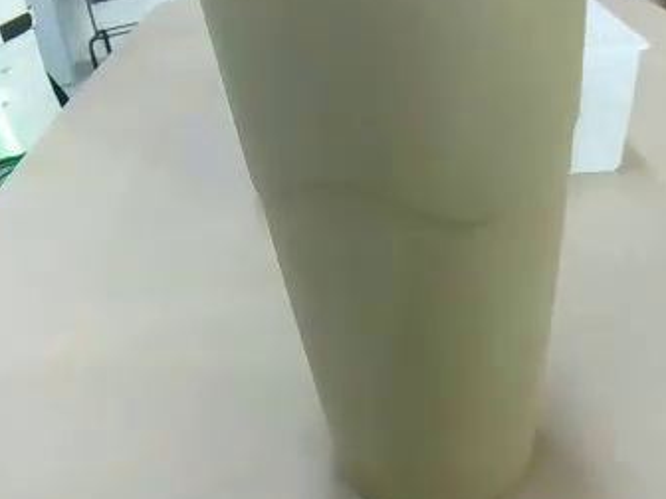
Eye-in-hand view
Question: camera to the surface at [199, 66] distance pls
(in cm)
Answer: 65.8 centimeters

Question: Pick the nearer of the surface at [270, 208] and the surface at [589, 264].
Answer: the surface at [270, 208]

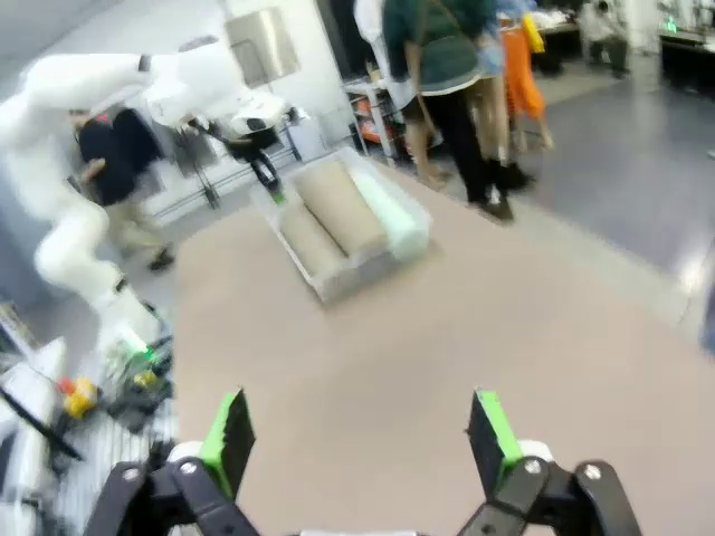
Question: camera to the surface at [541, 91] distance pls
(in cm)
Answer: 401.2 centimeters

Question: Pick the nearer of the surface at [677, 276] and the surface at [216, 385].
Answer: the surface at [216, 385]

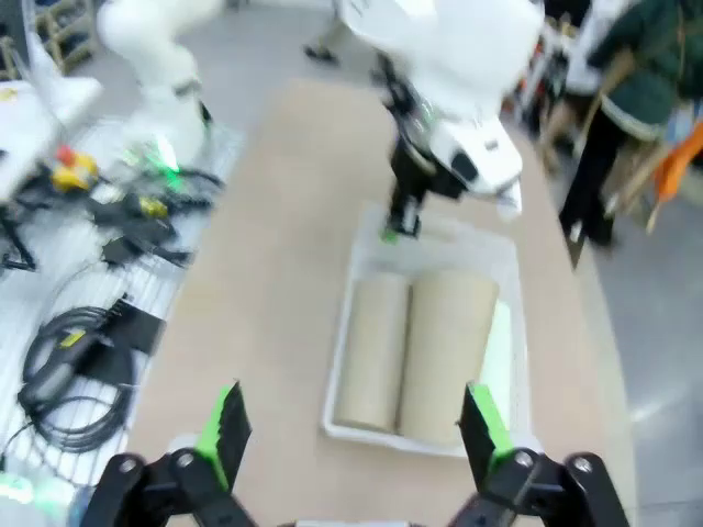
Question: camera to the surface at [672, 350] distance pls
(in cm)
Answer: 174.4 centimeters

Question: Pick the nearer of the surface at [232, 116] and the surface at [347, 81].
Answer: the surface at [232, 116]

